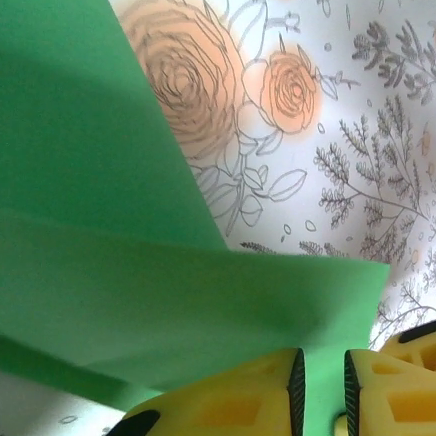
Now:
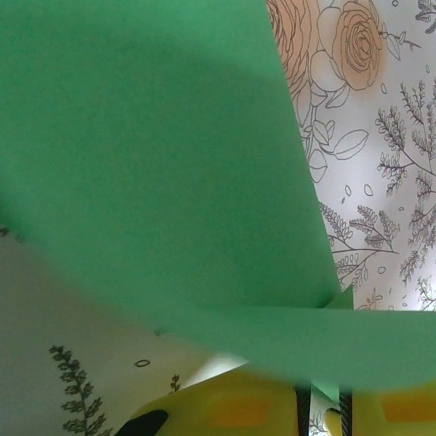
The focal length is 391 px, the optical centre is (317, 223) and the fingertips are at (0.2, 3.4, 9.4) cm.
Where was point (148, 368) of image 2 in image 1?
[76, 423]
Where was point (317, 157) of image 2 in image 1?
[250, 202]
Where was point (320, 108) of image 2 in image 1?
[250, 156]
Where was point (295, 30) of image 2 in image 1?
[218, 87]
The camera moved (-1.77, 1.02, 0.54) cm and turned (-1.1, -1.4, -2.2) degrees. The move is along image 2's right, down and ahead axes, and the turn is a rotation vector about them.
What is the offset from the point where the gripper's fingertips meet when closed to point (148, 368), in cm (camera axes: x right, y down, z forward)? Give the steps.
Same point in image 1: (76, 423)
Lens distortion: small
Corrected for the turn = (76, 423) rotated by (1.1, 1.4, 2.2) degrees = (84, 402)
Shift in x = 84 - 148 = -64 px
Pixels from centre = 84 - 317 = -233 px
Depth = (focal length * move right - pixels from centre * move ahead) / shift = (391 * (-1.77) - (-233) * 0.54) / (-64) = (-692.07 - (-125.82)) / (-64) = -566.25 / (-64) = 8.8 cm
Right of the camera = (x - centre x) * depth / focal length = (148 - 317) * 8.8 / 391 = -3.8 cm
Down from the camera = (y - centre y) * depth / focal length = (368 - 223) * 8.8 / 391 = 3.3 cm
Offset = (right, down, depth) - fingertips = (-3.8, 3.3, 8.8) - (0.2, 3.4, 9.4) = (-4.0, -0.1, -0.6) cm
If I closed now, would that point be between the fingertips? maybe
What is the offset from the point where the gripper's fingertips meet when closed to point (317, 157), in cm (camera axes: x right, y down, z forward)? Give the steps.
Same point in image 1: (250, 202)
Lens distortion: small
Corrected for the turn = (250, 202) rotated by (1.1, 1.4, 2.2) degrees = (261, 192)
Shift in x = 261 - 317 = -56 px
Pixels from centre = 261 - 317 = -56 px
Depth = (focal length * move right - pixels from centre * move ahead) / shift = (391 * (-1.77) - (-56) * 0.54) / (-56) = (-692.07 - (-30.24)) / (-56) = -661.83 / (-56) = 11.8 cm
Right of the camera = (x - centre x) * depth / focal length = (317 - 317) * 11.8 / 391 = 0.0 cm
Down from the camera = (y - centre y) * depth / focal length = (157 - 223) * 11.8 / 391 = -2.0 cm
Offset = (right, down, depth) - fingertips = (0.0, -2.0, 11.8) - (0.2, 3.4, 9.4) = (-0.2, -5.4, 2.4) cm
If I closed now, would that point be between the fingertips? no
